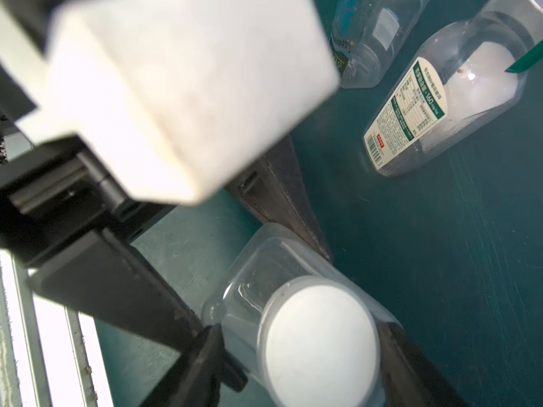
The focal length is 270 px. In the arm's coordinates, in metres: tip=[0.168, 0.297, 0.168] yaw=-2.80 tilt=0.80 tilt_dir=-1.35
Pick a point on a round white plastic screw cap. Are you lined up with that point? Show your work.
Round white plastic screw cap: pixel (319, 355)
Going straight down, the gripper lands at: (296, 342)
Offset right in the image ≈ 0.006 m
Offset up in the image ≈ -0.002 m
Image right, in the arm's axes = (cos(yaw), sin(yaw)) = (cos(-2.80), sin(-2.80)) = (-0.942, -0.335)
Image up, in the arm's axes = (-sin(yaw), cos(yaw)) = (0.335, -0.942)
Move = offset right × image right + offset up × image up = 0.006 × (-0.942, -0.335) + (-0.002) × (0.335, -0.942) = (-0.006, 0.000) m
Goal = tip + move = (0.168, 0.297) + (-0.006, 0.000) = (0.162, 0.297) m
Length of the move = √((-0.006)² + 0.000²) = 0.006 m
Lined up (within 0.02 m)? 0.006 < 0.02, so yes
